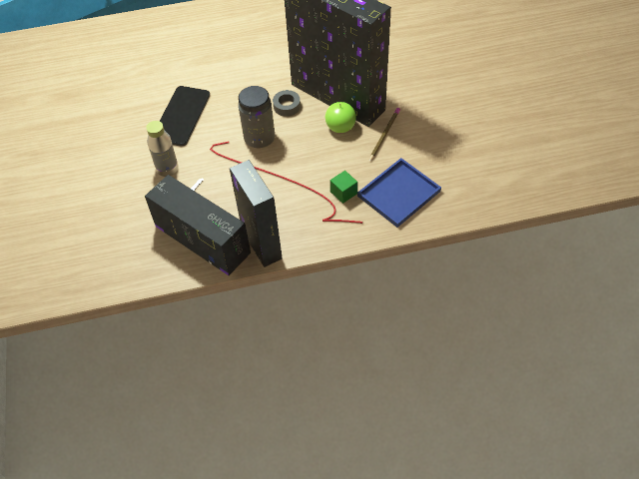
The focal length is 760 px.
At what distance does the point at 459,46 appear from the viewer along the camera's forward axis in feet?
5.362

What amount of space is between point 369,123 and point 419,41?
0.271 meters

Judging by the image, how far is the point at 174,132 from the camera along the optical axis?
59.45 inches

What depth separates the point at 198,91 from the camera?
5.159ft

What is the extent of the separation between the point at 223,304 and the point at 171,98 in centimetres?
63.9

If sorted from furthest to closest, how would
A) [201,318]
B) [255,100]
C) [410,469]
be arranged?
1. [201,318]
2. [410,469]
3. [255,100]

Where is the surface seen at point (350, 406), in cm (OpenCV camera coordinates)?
(7.6, 40.3, 183.2)

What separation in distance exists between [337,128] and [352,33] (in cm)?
19.7

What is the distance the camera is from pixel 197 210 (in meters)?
1.292

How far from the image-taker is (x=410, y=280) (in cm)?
202.5

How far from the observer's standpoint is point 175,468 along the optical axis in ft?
5.777

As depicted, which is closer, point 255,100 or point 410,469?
point 255,100

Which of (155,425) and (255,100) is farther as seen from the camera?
(155,425)

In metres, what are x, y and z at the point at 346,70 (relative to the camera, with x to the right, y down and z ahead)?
(0.052, -0.318, 1.430)

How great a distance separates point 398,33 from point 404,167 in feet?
1.252

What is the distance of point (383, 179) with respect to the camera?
56.37 inches

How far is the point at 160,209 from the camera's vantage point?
1309 mm

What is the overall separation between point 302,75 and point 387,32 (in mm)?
237

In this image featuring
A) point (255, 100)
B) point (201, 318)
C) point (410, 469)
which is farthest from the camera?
point (201, 318)

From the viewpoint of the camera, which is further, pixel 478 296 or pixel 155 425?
pixel 478 296

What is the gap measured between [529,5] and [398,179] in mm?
587

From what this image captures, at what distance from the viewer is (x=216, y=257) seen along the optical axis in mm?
1302

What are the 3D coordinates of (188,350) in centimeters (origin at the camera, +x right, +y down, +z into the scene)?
(-33.3, 28.2, 193.0)
